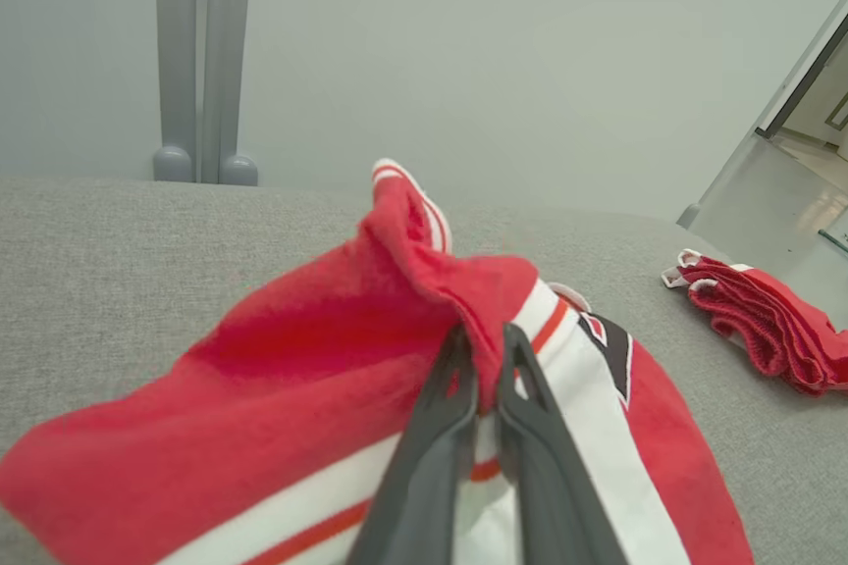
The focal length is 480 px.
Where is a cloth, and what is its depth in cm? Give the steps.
Position in the image: (821, 359)
Edge pixels: (755, 367), (800, 299)
Apparent size = sqrt((800 - 755)^2 + (367 - 299)^2) = 82 px
Physical size ≈ 5.6 cm
Distance = focal length * physical size / apparent size = 480 * 5.6 / 82 = 32.8 cm
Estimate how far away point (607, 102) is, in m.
0.76
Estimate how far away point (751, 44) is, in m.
0.81
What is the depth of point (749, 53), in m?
0.82
